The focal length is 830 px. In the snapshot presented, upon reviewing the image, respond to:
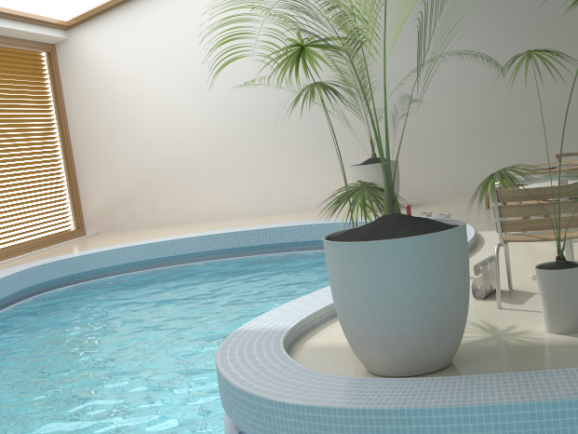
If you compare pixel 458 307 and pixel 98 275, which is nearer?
pixel 458 307

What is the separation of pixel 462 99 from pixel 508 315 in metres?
7.58

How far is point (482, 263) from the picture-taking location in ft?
16.5

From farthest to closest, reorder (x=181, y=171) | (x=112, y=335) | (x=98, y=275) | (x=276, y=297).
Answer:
1. (x=181, y=171)
2. (x=98, y=275)
3. (x=276, y=297)
4. (x=112, y=335)

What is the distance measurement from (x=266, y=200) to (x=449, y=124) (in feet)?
9.61

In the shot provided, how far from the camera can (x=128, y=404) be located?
15.4 ft

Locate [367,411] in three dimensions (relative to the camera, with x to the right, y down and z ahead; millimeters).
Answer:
(296, 735, 3097)

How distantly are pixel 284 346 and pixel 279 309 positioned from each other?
0.92m

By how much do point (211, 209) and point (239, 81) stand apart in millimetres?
1979

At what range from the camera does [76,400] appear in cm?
490

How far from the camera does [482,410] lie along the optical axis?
297 cm

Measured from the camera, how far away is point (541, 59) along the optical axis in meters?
4.24

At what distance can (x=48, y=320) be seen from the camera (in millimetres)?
7637

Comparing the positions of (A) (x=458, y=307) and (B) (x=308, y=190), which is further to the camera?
(B) (x=308, y=190)

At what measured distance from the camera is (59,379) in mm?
5458

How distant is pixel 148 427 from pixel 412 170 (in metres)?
8.31

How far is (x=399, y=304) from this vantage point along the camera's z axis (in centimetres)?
350

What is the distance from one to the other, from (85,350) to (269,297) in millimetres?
1795

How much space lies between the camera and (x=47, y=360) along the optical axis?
6.04 m

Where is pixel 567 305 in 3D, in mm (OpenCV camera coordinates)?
(1358, 434, 3983)

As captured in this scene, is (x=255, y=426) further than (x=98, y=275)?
No

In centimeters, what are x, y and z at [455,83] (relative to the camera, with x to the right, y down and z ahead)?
(236, -189, 1168)

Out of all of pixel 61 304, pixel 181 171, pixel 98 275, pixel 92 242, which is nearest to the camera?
pixel 61 304
